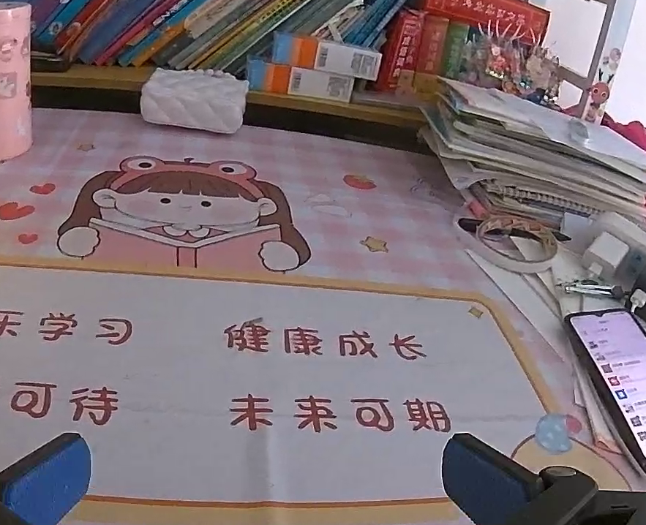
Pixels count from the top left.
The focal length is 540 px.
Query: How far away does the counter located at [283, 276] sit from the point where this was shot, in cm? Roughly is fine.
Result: The counter located at [283, 276] sits about 41 centimetres away.
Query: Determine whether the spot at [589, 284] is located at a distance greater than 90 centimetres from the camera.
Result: No
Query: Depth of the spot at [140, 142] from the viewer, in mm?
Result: Roughly 578 millimetres from the viewpoint.
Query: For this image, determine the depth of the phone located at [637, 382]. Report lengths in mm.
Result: Close to 366 millimetres.
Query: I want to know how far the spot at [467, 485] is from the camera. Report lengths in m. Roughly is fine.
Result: It's about 0.11 metres away.
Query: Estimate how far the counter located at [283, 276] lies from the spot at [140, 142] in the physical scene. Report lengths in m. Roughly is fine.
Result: About 0.28 metres apart.
